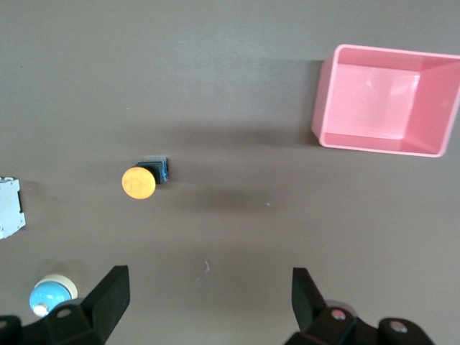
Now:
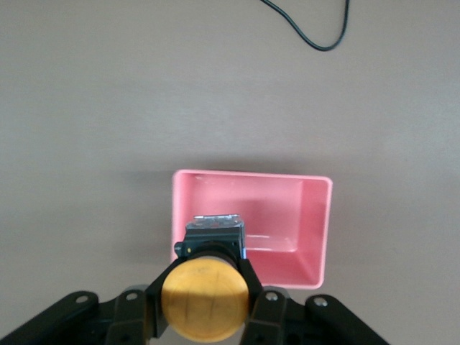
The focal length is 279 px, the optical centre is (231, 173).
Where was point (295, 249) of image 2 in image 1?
[401, 136]
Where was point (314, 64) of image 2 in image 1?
out of view
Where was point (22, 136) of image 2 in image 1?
[171, 20]
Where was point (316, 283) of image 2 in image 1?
[436, 153]
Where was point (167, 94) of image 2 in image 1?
out of view
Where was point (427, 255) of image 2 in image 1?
out of view
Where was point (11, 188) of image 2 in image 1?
[158, 71]
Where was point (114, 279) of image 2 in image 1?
[242, 157]
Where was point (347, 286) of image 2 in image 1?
[439, 172]
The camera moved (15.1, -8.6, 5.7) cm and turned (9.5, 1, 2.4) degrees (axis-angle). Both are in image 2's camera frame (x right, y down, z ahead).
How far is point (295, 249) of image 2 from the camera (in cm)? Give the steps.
Match in image 1: (401, 136)
Lens distortion: small
Without the rotation = (401, 136) rotated by (-9.5, -1, -2.4) degrees = (392, 176)
Parallax in x = 392 - 295 = 97 px
Pixels from centre = 392 - 231 = 161 px
Depth = (focal length · move right - pixels from centre · move ahead) / parallax = (279 · 15.1 - 161 · 5.7) / 97 = (4212.9 - 917.7) / 97 = 3295.2 / 97 = 34.0 cm
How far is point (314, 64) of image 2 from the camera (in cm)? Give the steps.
Match in image 1: out of view, so can't triangulate
Estimated depth ≈ 31.2 cm
